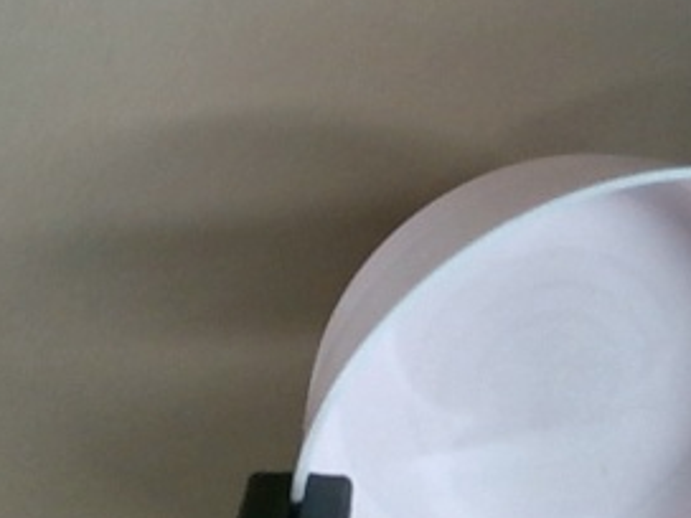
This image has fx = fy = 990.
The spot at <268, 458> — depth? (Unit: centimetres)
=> 26.5 centimetres
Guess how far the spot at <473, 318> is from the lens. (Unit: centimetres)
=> 19.7 centimetres
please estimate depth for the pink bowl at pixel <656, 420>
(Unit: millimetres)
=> 203 millimetres
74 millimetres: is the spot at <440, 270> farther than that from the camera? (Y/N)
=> Y
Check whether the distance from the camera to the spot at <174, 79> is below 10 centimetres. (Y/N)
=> N
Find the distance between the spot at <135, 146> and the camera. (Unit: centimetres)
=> 23.2 centimetres
